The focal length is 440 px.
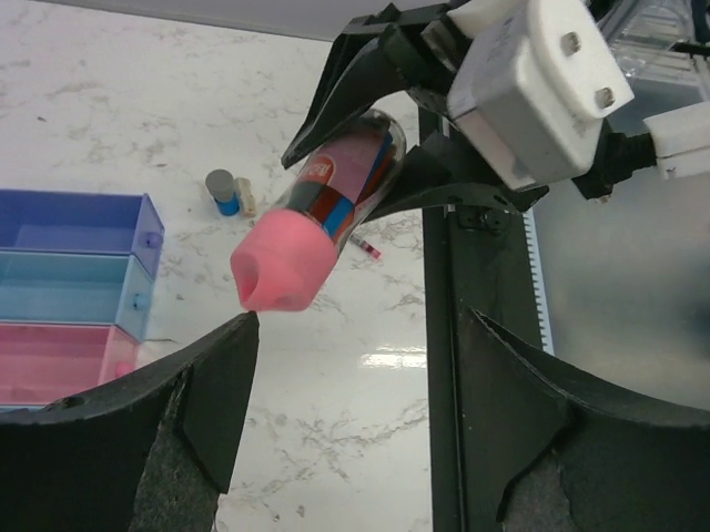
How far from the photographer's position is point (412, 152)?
0.867ft

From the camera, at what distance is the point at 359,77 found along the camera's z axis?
0.592 ft

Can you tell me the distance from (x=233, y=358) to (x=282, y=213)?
0.089m

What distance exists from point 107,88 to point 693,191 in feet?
3.038

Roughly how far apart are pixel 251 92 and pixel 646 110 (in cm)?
67.3

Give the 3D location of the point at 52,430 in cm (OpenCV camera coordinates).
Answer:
(-3.8, 2.0, 5.2)

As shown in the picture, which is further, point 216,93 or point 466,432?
point 216,93

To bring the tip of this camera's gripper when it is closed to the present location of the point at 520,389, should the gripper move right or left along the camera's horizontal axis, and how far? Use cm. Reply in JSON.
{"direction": "right", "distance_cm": 3.6}

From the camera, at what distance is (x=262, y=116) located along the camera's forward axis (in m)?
0.636

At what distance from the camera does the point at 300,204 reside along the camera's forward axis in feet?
0.661

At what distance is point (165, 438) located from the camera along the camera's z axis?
81 mm

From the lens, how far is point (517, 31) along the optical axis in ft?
0.372

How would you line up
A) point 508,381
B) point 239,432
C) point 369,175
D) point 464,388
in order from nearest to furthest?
point 508,381 → point 239,432 → point 369,175 → point 464,388

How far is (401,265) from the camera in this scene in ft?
1.881

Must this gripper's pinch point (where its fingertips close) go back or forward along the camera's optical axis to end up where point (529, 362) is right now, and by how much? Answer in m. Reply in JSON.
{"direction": "back", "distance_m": 0.052}

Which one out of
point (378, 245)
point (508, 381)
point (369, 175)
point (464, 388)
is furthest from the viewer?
point (378, 245)

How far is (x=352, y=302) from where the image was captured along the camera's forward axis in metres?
0.543

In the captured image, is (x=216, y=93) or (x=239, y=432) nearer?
(x=239, y=432)

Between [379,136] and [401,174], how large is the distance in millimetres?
29

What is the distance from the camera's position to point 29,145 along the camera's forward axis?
1.847 feet

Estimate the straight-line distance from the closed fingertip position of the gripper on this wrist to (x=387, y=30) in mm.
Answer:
104

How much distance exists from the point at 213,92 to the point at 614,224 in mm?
633

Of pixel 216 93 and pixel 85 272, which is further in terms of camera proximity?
pixel 216 93

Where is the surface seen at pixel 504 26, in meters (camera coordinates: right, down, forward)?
(0.040, -0.068, 0.122)

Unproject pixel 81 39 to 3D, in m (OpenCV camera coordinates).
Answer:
(-0.420, -0.343, 0.645)

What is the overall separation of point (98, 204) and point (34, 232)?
10.1 centimetres

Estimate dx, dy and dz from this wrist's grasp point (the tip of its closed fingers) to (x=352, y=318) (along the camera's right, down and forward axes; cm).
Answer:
(-1.0, 4.4, 38.5)
